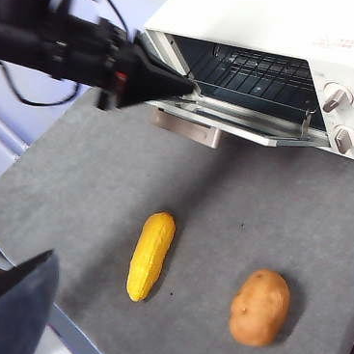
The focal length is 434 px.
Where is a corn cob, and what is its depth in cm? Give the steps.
Location: (151, 254)
Edges: (133, 301), (166, 212)
Size in pixels = √((166 - 133)² + (301 - 212)²) = 95 px
Real size ≈ 13.3 cm
Distance = focal length · real size / size in pixels = 434 · 13.3 / 95 = 60.8 cm
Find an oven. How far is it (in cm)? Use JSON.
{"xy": [313, 34], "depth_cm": 49.4}
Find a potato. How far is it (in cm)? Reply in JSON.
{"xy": [261, 307], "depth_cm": 49.3}
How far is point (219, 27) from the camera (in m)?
0.572
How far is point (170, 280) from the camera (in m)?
0.617
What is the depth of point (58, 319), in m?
0.652
